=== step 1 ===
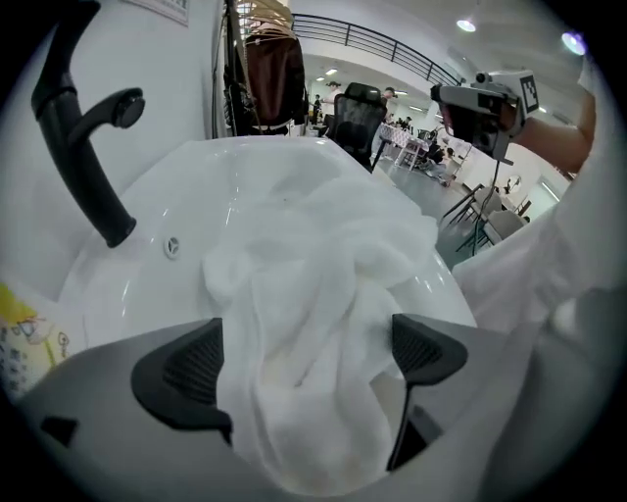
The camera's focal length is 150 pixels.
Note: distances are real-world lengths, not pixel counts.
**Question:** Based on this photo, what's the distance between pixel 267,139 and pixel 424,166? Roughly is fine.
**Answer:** 438 cm

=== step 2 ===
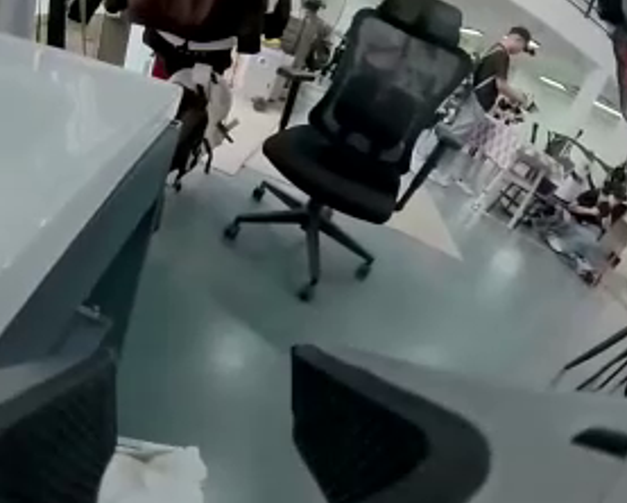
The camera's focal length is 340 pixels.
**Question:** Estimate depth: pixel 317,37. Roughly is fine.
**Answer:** 336 cm

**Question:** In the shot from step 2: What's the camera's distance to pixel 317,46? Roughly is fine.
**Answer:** 342 cm

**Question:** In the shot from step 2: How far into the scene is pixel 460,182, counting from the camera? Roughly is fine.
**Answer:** 357 cm

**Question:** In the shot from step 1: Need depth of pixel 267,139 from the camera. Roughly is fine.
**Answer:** 32 cm

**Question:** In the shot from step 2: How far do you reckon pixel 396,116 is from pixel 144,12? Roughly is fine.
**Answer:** 109 cm

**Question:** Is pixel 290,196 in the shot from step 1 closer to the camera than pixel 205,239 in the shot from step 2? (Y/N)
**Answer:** Y

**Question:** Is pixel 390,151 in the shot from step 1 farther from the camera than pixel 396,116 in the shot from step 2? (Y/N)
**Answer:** Y

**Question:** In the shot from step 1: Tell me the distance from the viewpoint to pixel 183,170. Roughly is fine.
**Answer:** 19 cm

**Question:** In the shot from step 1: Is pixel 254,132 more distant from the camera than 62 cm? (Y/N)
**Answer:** Y

